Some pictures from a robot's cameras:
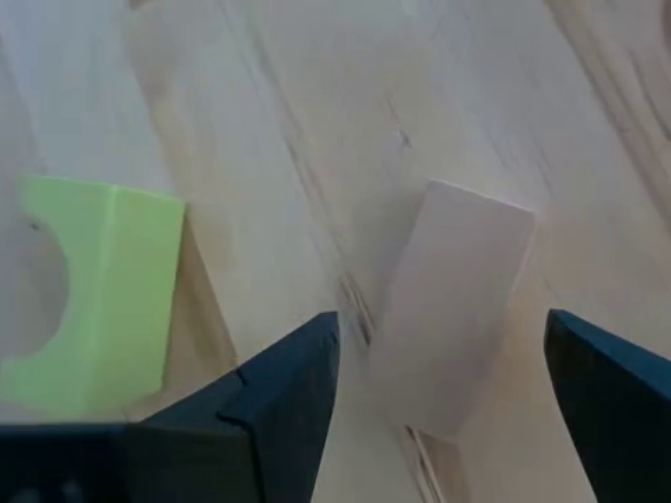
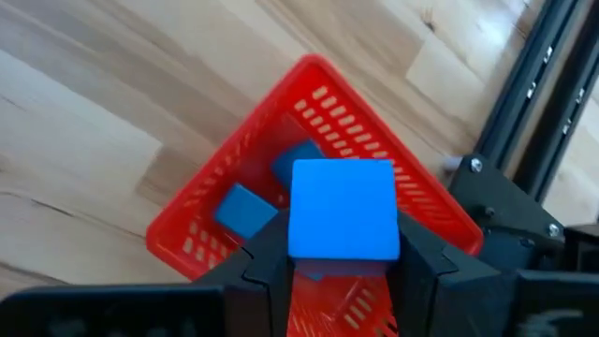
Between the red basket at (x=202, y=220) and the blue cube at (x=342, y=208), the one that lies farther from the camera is the red basket.
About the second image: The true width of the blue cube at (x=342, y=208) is 2.9 centimeters.
